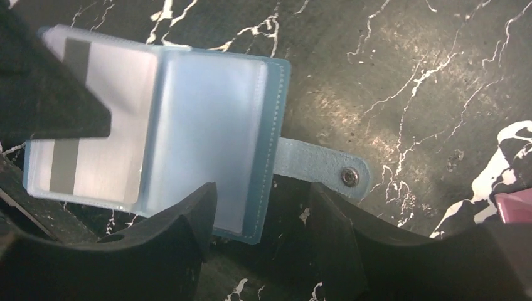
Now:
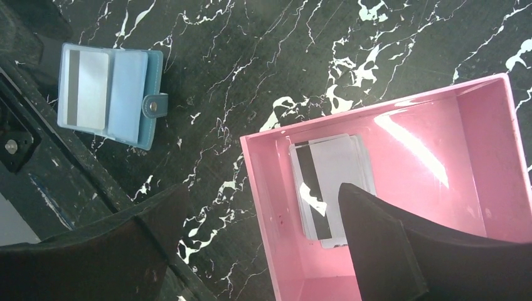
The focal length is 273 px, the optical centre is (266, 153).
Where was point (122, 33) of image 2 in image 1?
[166, 14]
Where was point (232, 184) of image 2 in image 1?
hidden
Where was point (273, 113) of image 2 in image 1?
[498, 151]
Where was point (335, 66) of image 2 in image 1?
out of view
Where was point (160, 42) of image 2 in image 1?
[253, 30]
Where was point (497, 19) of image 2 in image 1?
out of view
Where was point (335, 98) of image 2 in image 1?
out of view
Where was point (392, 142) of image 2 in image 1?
out of view
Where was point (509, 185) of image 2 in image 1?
out of view
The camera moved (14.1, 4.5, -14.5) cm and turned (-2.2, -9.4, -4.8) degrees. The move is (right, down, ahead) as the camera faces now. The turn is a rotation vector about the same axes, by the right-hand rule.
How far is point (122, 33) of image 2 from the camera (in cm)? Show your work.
In image 1: (166, 14)
Lens distortion: small
Without the rotation = (166, 14) rotated by (2.2, 9.4, 4.8) degrees = (225, 1)
Parallax in x = 225 - 122 = 103 px
Pixels from centre = 225 - 266 = -41 px
Depth = (focal length * move right - pixels from centre * move ahead) / parallax = (273 * 14.1 - (-41) * (-14.5)) / 103 = (3849.3 - 594.5) / 103 = 3254.8 / 103 = 31.6 cm
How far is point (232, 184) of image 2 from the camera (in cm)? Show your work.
In image 1: hidden, so can't triangulate
Estimated depth: about 28.6 cm
